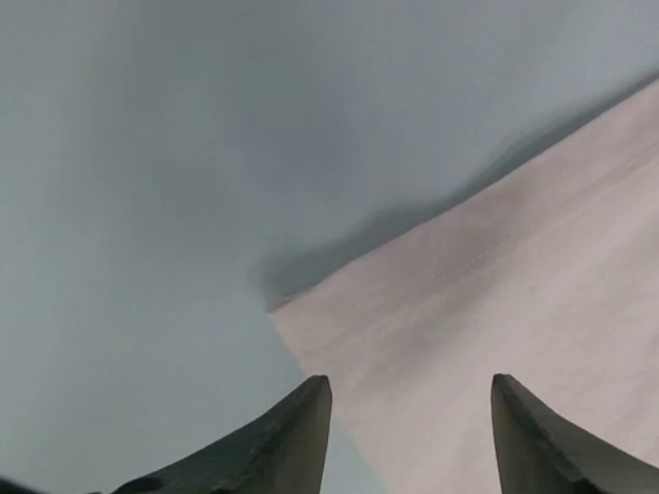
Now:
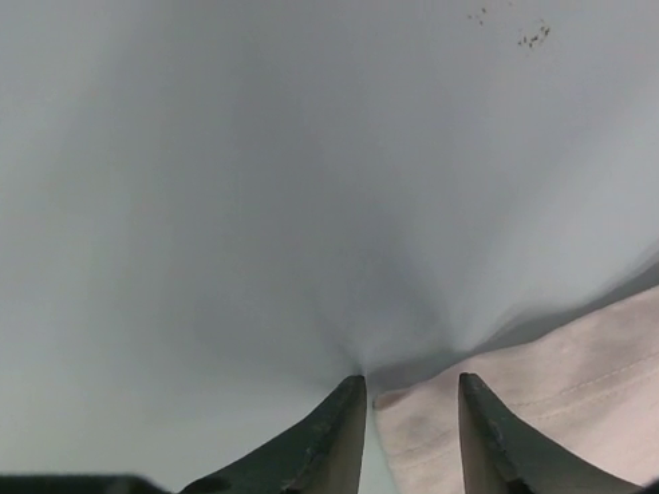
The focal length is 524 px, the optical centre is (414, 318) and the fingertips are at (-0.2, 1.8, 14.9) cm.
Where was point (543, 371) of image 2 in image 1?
[417, 263]
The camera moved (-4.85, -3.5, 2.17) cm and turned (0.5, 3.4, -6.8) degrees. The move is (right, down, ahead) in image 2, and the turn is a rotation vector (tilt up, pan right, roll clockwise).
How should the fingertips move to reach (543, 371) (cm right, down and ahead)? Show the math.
Same point in image 1: (417, 263)
Lens distortion: small
Corrected for the turn = (417, 263) rotated by (-0.5, -3.4, 6.8) degrees = (392, 266)
Disparity in x = 392 - 543 = -151 px
Pixels from centre = 392 - 414 = -22 px
Depth = (focal length * move right - pixels from centre * move ahead) / disparity = (524 * (-4.85) - (-22) * 2.17) / (-151) = (-2541.4 - (-47.74)) / (-151) = -2493.66 / (-151) = 16.5 cm
Right of the camera = (x - centre x) * depth / focal length = (543 - 414) * 16.5 / 524 = 4.1 cm
Down from the camera = (y - centre y) * depth / focal length = (371 - 318) * 16.5 / 524 = 1.7 cm
Offset = (right, down, depth) - fingertips = (4.1, 1.7, 16.5) - (-0.2, 1.8, 14.9) = (4.3, -0.1, 1.6) cm
Between the fingers? maybe
